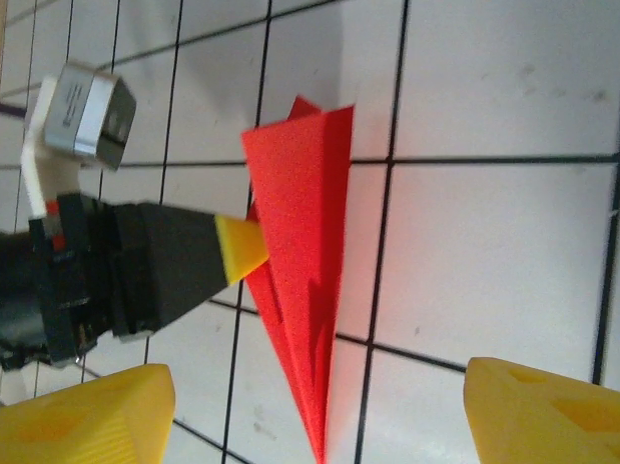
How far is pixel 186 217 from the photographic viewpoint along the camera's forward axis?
0.597 feet

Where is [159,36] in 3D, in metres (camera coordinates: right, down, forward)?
(-0.130, -0.170, 0.341)

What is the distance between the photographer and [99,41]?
40.0 cm

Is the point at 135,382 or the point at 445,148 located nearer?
the point at 135,382

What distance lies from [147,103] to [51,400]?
323mm

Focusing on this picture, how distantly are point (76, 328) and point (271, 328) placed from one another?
11.2 cm

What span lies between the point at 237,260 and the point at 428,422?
0.407 ft

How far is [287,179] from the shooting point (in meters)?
0.190

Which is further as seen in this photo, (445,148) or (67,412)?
(445,148)

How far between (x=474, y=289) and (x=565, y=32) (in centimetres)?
12.0

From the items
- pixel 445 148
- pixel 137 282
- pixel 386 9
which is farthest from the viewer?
pixel 386 9

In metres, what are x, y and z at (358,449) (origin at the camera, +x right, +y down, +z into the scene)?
(0.026, 0.120, 0.215)

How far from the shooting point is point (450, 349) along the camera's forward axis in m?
0.191

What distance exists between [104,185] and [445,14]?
12.91 inches

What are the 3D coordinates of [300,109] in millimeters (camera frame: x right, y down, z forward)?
(-6, -76, 245)

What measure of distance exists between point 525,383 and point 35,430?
0.089 meters

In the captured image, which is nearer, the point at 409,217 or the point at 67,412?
the point at 67,412

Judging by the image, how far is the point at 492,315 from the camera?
182 millimetres

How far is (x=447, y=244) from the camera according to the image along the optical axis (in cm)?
19.5

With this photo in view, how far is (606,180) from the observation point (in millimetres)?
161

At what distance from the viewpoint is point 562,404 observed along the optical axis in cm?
6.8

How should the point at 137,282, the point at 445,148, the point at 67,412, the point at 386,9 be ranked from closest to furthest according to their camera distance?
the point at 67,412 → the point at 137,282 → the point at 445,148 → the point at 386,9

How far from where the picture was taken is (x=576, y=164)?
16.7 centimetres
